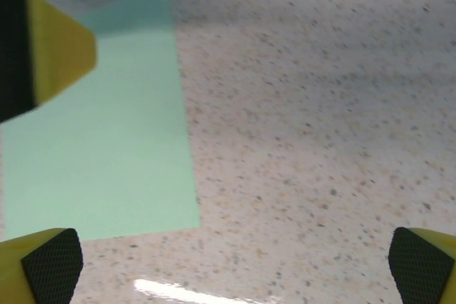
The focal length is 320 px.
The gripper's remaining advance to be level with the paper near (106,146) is 6.0 inches.
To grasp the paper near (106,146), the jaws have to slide left.
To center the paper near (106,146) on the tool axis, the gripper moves 4.0 inches left and 2.3 inches down.
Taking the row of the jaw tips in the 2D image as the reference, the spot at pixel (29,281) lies below it.
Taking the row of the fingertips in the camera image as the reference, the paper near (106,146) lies above it.
